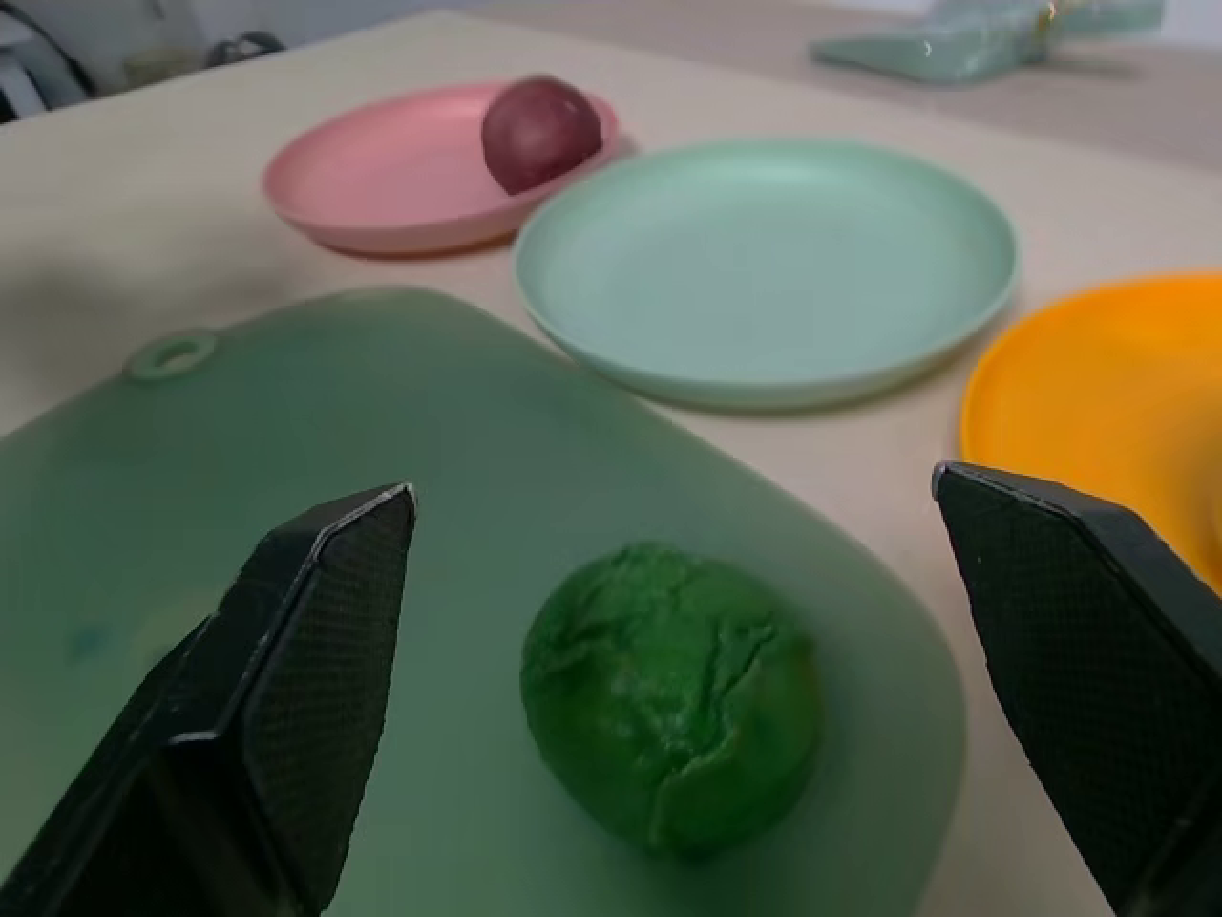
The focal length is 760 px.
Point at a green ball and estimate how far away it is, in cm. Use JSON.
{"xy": [673, 682], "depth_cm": 12.8}
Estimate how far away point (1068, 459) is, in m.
0.212
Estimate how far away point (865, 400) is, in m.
0.248
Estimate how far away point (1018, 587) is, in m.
0.082
